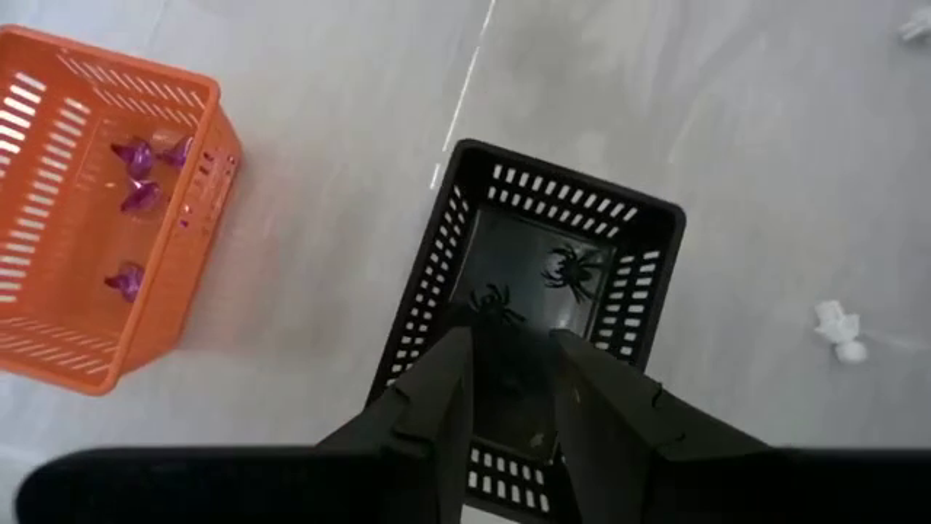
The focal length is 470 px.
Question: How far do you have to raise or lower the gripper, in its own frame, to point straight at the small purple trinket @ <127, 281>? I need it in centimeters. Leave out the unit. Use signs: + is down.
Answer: 4.2

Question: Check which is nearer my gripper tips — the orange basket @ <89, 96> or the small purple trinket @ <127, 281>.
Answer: small purple trinket

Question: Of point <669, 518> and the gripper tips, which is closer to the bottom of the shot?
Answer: point <669, 518>

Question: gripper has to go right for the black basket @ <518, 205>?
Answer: yes

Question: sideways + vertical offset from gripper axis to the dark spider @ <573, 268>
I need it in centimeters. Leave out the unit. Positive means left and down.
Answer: [-4.8, 3.6]

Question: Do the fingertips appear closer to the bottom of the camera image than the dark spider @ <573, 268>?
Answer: yes

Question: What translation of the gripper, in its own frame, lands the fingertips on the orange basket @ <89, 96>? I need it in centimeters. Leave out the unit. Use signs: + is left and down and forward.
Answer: [22.4, -5.6, 18.1]

